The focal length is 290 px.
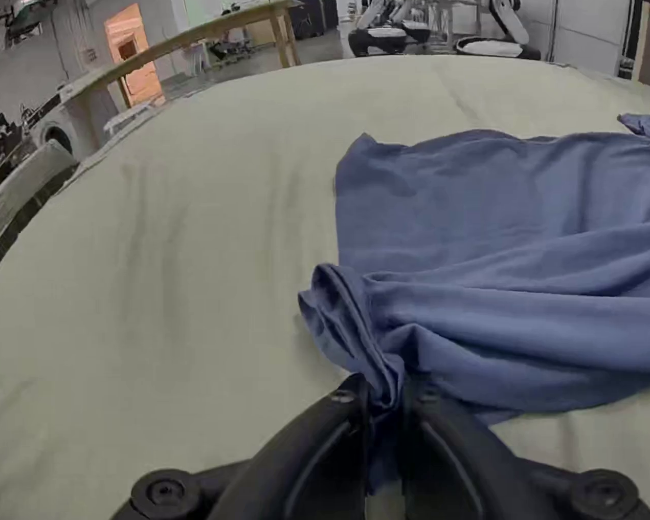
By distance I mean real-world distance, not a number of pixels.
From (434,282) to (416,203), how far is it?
8.0cm

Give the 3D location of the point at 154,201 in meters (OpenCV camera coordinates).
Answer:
(-0.198, -0.063, 0.298)

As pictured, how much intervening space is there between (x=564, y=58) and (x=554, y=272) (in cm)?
344.5

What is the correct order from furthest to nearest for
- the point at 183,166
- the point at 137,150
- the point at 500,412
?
the point at 137,150 → the point at 183,166 → the point at 500,412

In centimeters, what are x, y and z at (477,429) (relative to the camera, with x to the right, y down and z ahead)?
(3.9, 4.7, 6.2)

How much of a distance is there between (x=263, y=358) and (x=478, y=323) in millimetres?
107

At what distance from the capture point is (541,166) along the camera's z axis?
200 millimetres

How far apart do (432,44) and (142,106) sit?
389.4 centimetres

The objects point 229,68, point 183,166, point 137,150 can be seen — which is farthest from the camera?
point 229,68

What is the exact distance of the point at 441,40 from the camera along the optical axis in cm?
335.6

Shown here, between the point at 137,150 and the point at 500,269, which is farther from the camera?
the point at 137,150

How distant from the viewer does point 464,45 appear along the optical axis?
174.6 centimetres

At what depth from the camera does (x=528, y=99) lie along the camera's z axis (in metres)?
0.34

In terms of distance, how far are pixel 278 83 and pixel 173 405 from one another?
2.270 feet

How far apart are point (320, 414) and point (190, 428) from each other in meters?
0.09

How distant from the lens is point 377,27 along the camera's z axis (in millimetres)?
2678

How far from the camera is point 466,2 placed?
2.08 meters

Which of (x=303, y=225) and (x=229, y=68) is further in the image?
(x=229, y=68)

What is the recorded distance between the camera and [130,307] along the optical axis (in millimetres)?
190

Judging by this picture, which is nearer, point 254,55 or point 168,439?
point 168,439

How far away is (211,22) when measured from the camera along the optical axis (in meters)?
1.16

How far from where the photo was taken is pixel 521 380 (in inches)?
4.00

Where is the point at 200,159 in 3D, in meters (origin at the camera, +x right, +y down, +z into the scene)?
(-0.166, -0.126, 0.349)
